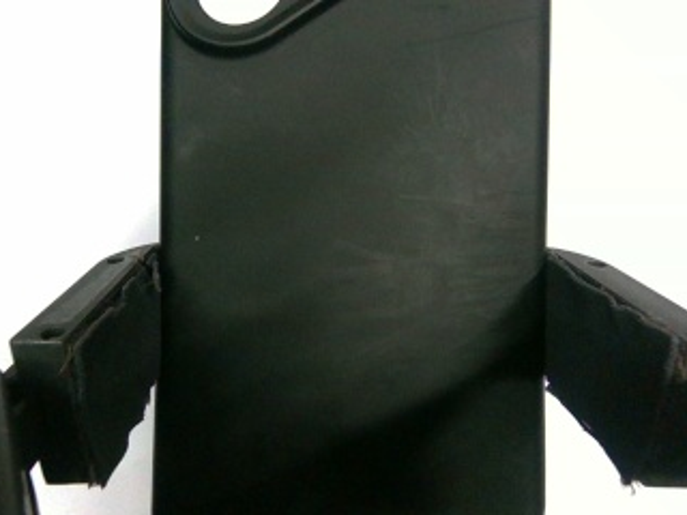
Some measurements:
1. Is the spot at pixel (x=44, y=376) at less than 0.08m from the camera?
yes
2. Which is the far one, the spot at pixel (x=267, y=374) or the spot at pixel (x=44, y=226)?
For the spot at pixel (x=267, y=374) versus the spot at pixel (x=44, y=226), the deeper object is the spot at pixel (x=44, y=226).
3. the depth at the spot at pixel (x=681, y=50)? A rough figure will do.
In camera coordinates, the spot at pixel (x=681, y=50) has a depth of 0.18m.
